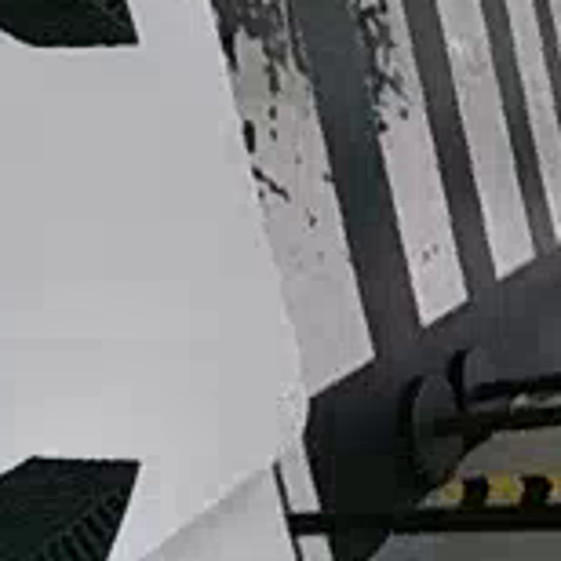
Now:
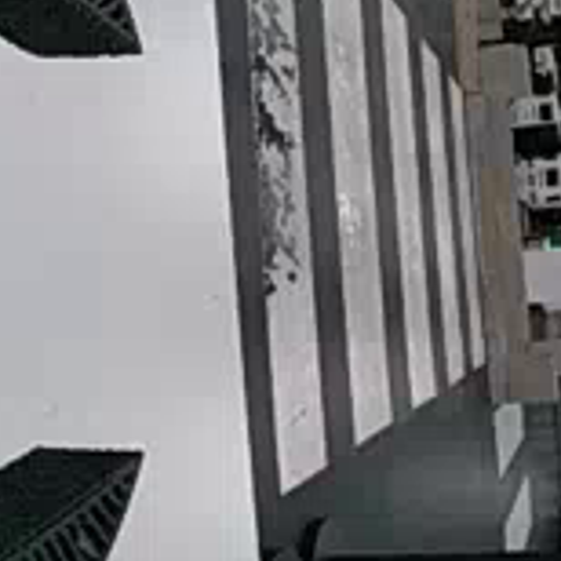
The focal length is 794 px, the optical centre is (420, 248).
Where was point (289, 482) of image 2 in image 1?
[430, 314]
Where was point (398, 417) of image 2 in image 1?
[542, 251]
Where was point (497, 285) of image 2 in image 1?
out of view
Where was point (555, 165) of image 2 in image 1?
out of view
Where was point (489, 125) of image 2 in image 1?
out of view
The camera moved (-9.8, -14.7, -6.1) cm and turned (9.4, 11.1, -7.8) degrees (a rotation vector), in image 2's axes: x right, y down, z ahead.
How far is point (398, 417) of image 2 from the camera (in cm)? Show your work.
Match in image 1: (542, 251)
Lens distortion: small
Without the rotation = (542, 251) rotated by (-9.4, -11.1, 7.8) degrees = (378, 388)
Parallax in y = 388 - 417 = -29 px
Pixels from centre = 388 - 248 = 140 px
Depth = (focal length * move down - pixels from centre * move ahead) / parallax = (794 * (-14.7) - 140 * (-6.1)) / (-29) = (-11671.8 - (-854)) / (-29) = -10817.8 / (-29) = 373.0 cm
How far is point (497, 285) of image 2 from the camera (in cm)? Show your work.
Match in image 1: out of view, so can't triangulate
Estimated depth: about 711.1 cm
